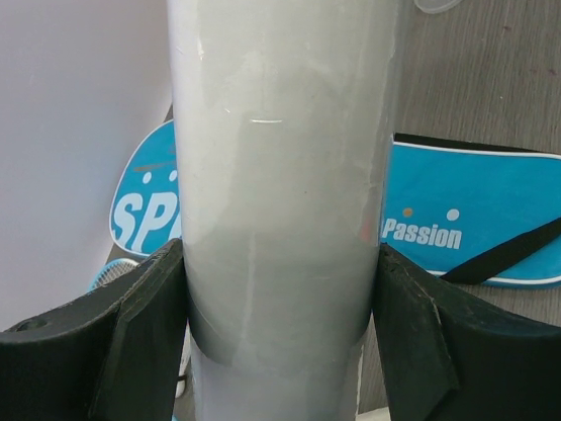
Work out how far the point at [93, 196] is from the camera's viewpoint.

About 0.71 m.

How far back from the lens is the point at [308, 212]?

About 0.10 m.

What's the length of the vector from the point at [308, 212] to the point at [93, 196]?

About 0.70 m.

Taking depth into account, what's the distance between the point at [354, 291] and the point at [202, 40]?

About 0.08 m.

What's the depth of the point at [246, 37] in this frame?

About 0.09 m.

